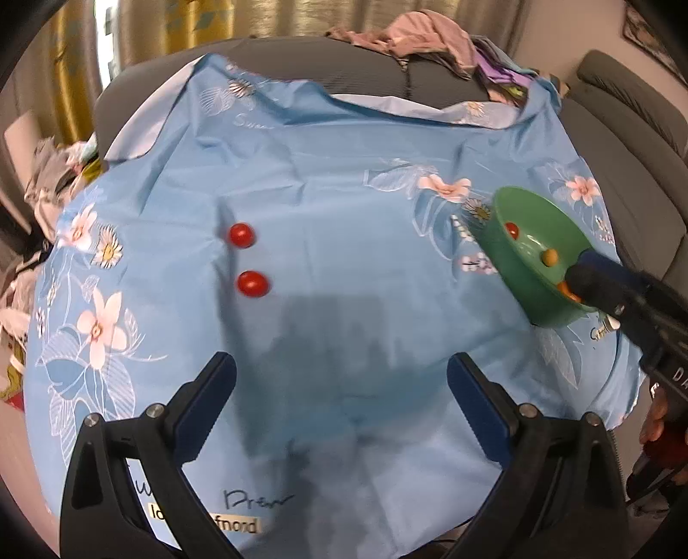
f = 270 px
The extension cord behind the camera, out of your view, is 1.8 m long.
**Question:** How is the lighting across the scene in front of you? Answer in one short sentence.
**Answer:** The scene has soft indoor light, with a shadow falling over the lower middle.

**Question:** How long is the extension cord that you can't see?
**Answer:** 1.8 m

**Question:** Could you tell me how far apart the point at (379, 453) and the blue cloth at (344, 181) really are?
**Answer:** 282 millimeters

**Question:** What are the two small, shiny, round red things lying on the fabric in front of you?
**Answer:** Cherry tomatoes

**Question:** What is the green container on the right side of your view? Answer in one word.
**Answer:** Bowl

